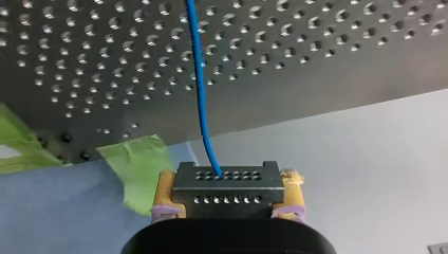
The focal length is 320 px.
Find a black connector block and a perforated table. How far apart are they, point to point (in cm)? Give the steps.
Black connector block: at (227, 194), depth ≈ 11.4 cm
Perforated table: at (316, 64), depth ≈ 26.4 cm
Gap across the image ≈ 11.0 cm
Depth gap = 26.4 - 11.4 = 15.0 cm
Total distance = √(gap across the image² + depth gap²) = √(11.0² + 15.0²) = 18.6 cm
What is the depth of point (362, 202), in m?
0.451
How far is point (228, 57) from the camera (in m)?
0.260
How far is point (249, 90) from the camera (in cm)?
28.3
